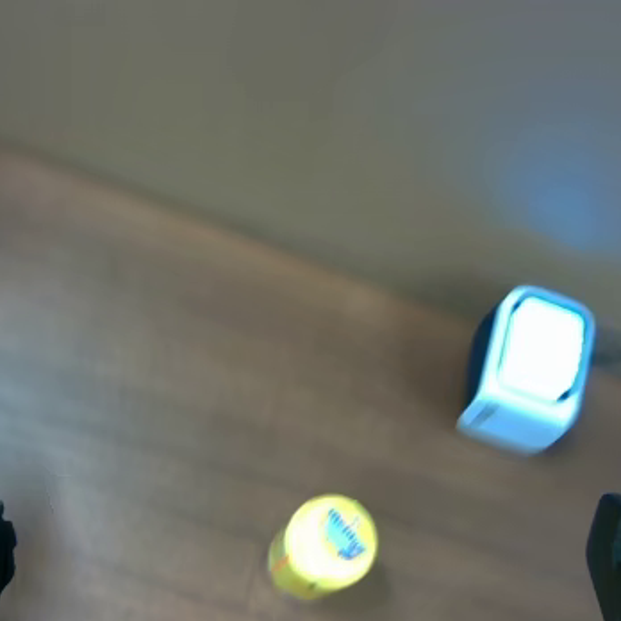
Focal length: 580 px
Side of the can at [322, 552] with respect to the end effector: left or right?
right

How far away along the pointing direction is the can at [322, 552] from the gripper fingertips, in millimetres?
about 187 millimetres

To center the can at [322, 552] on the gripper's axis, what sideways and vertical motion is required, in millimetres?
right by 13 millimetres; down by 212 millimetres

